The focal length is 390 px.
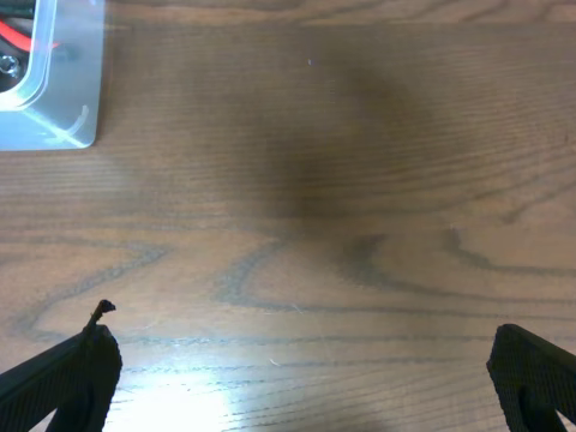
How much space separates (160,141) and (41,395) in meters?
0.25

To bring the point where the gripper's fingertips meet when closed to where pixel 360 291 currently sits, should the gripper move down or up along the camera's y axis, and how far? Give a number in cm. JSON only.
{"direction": "down", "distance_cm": 2.1}

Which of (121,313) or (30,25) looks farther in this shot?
(30,25)

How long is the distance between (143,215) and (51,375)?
0.23 m

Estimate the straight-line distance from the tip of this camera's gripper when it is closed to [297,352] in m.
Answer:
0.19

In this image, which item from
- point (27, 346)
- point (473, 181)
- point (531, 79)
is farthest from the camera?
point (531, 79)

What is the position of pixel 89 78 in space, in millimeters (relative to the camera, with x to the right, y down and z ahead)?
(-147, -102, 290)

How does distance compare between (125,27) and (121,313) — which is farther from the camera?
(125,27)

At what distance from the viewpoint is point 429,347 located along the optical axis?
0.925 feet

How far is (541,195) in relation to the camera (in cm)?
30.7

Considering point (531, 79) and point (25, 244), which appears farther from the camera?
point (531, 79)

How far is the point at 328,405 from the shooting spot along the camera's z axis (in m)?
0.27

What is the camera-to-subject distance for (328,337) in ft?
0.92

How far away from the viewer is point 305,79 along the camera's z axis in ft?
1.04

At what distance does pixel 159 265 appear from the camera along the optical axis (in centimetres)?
28.3

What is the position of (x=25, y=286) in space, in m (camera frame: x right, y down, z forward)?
(-0.182, 0.049, 0.275)

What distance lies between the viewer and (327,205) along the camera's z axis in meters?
0.30

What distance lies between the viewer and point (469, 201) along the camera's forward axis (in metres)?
0.30

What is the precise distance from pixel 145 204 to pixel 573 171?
0.34 m

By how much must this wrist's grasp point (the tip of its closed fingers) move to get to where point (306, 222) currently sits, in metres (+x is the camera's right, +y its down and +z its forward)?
(0.011, -0.029, 0.199)

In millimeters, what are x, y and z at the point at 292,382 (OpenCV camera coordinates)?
(3, 116, 273)

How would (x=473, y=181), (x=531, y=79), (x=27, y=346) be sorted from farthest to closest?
(x=531, y=79) → (x=473, y=181) → (x=27, y=346)

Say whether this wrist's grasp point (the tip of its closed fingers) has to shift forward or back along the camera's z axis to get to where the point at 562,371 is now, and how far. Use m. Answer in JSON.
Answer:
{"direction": "back", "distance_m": 0.026}

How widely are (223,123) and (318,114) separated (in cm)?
7.5

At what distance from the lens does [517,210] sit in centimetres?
30.4

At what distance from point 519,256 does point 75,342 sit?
0.31 meters

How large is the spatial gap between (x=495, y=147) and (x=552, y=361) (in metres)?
0.28
